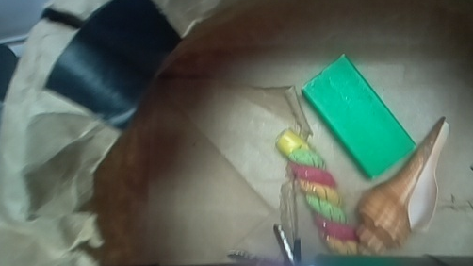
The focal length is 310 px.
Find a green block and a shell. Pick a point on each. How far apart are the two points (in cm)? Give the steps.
Green block: at (346, 102), depth ≈ 16.3 cm
Shell: at (383, 229), depth ≈ 15.7 cm
Gap in the image plane ≈ 6.8 cm
Depth gap = 16.3 − 15.7 = 0.6 cm
Total distance = √(gap in the image plane² + depth gap²) = √(6.8² + 0.6²) = 6.8 cm
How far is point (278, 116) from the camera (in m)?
0.175
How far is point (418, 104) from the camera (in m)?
0.166
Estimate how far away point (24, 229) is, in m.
0.086
